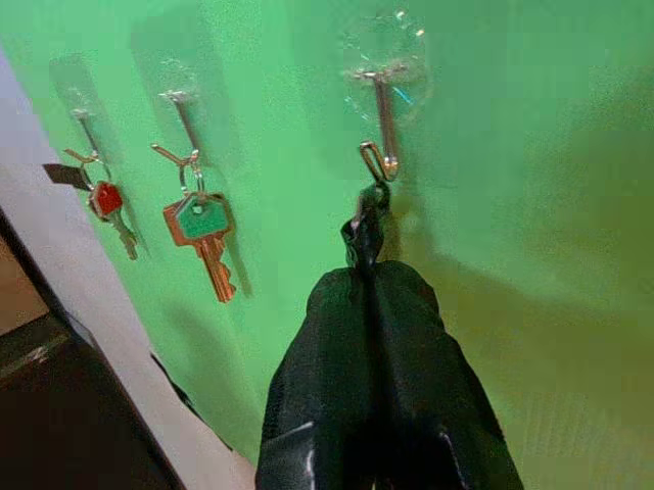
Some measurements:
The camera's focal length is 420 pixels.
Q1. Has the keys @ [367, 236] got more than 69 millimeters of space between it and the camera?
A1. yes

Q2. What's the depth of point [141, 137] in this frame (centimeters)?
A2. about 18.1 centimeters

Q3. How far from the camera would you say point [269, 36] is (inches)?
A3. about 4.2 inches

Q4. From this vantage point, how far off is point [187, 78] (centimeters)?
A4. about 13.8 centimeters

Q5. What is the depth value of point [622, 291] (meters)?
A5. about 0.078 meters

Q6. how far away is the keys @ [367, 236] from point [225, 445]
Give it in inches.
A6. about 13.8 inches

